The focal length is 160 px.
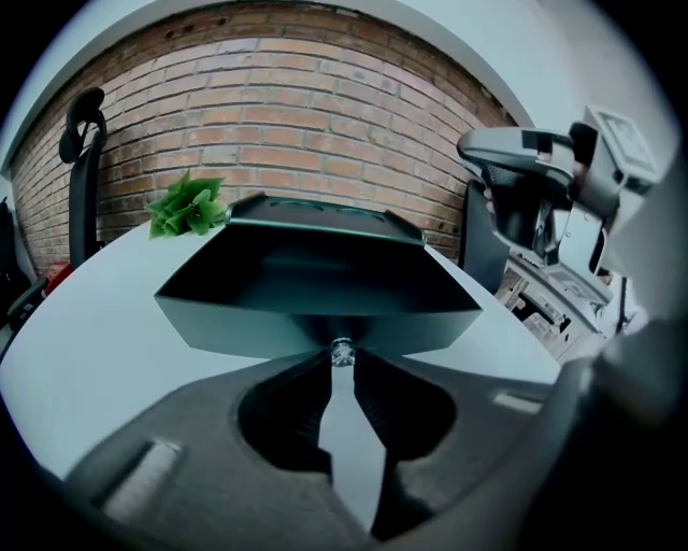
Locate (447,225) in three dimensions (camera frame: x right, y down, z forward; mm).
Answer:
(459, -214, 630)

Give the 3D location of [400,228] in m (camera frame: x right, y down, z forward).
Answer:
(0.084, -0.068, 0.230)

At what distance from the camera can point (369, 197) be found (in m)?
0.496

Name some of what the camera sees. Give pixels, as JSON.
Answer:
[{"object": "small silver knob", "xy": [342, 352]}, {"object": "brick wall", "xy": [324, 119]}]

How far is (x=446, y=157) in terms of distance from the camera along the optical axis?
0.461 metres

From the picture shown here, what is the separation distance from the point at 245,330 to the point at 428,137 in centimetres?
68.7

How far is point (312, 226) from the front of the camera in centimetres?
17.1

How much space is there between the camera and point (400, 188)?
0.500 m

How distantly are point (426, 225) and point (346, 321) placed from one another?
640 millimetres

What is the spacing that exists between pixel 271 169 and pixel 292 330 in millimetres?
461

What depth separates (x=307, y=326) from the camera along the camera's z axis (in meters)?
0.110

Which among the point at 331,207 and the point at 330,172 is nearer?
the point at 331,207

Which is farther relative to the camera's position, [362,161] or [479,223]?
[479,223]

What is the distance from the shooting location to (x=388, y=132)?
39.0cm

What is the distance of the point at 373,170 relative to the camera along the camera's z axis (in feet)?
1.478

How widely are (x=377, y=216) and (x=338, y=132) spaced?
0.320 m

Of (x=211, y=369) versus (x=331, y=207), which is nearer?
(x=211, y=369)

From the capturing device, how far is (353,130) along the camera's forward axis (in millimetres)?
372
